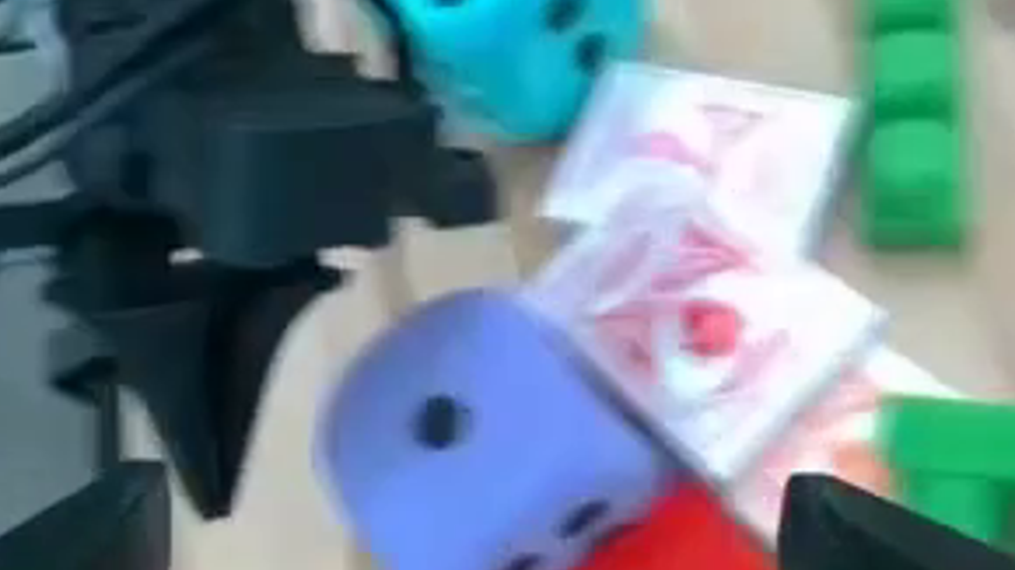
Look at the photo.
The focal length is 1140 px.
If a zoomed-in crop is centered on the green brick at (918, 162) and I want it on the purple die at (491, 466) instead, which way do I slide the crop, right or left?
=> left
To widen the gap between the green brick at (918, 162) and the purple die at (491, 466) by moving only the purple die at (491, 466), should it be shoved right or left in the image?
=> left
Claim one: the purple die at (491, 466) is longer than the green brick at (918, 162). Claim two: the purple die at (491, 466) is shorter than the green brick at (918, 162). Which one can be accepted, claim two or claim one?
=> claim one
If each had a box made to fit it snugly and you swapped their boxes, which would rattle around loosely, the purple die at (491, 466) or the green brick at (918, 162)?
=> the green brick
